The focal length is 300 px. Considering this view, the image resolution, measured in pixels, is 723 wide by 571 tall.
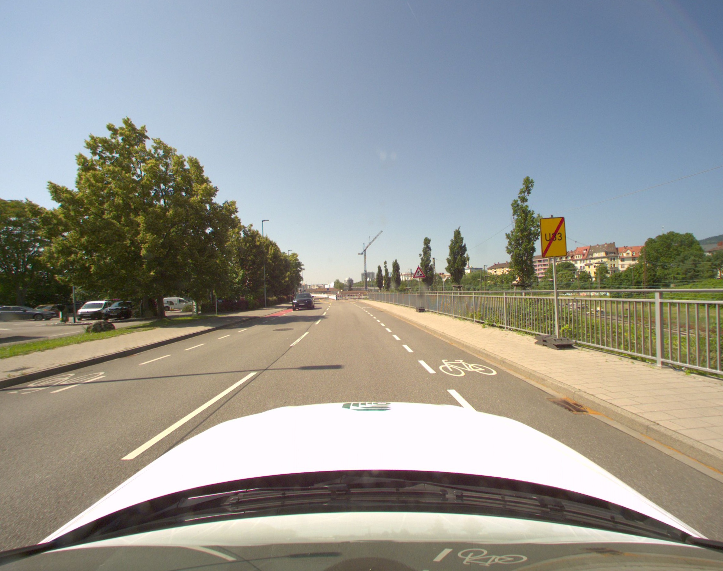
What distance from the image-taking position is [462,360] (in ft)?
21.2

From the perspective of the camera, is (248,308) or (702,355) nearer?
(702,355)

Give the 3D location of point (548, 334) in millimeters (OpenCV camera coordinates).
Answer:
(4885, 1245, 7662)

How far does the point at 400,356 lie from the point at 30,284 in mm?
56559

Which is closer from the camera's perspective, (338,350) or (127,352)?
(338,350)

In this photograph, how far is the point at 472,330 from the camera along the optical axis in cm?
1006

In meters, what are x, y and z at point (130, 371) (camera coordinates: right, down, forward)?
(-4.89, 1.81, 6.29)

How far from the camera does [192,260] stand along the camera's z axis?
1677 centimetres

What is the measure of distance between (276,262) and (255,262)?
10957mm

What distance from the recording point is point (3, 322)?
27.2 m

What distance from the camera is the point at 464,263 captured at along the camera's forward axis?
1815 centimetres

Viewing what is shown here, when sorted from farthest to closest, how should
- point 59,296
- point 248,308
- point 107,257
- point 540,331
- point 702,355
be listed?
point 59,296 → point 248,308 → point 107,257 → point 540,331 → point 702,355

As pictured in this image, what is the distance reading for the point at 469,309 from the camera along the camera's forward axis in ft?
42.1

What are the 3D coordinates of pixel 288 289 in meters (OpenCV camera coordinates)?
(-13.78, 0.73, 56.68)

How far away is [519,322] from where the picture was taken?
30.4 feet

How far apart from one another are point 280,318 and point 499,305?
44.2 ft

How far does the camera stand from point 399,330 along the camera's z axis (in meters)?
11.7

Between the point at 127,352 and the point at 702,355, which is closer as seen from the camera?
the point at 702,355

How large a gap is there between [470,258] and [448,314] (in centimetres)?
418

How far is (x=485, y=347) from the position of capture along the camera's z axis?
7134 mm

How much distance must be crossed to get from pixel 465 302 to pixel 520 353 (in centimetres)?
706

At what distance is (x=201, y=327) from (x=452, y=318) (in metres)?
12.0

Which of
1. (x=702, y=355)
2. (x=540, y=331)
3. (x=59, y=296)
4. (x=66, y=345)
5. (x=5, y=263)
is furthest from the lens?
(x=59, y=296)
